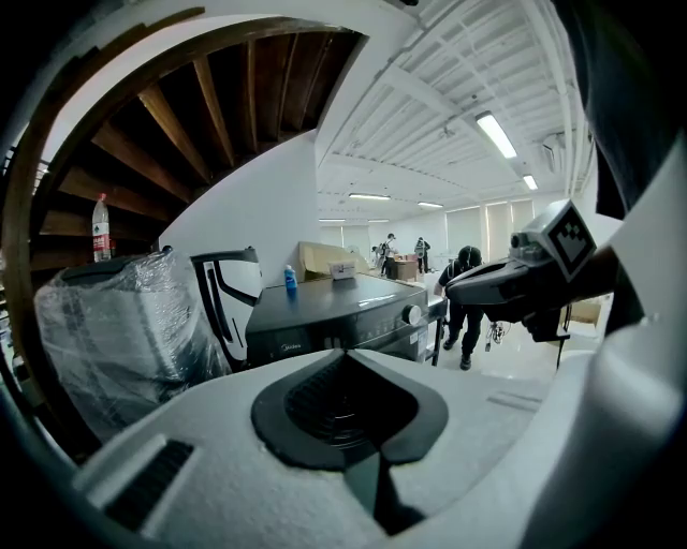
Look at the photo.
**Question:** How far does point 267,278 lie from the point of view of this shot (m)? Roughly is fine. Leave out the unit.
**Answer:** 1.6

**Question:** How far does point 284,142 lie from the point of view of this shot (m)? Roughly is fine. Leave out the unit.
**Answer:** 1.5

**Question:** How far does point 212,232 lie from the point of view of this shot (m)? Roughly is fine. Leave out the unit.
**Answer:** 1.3

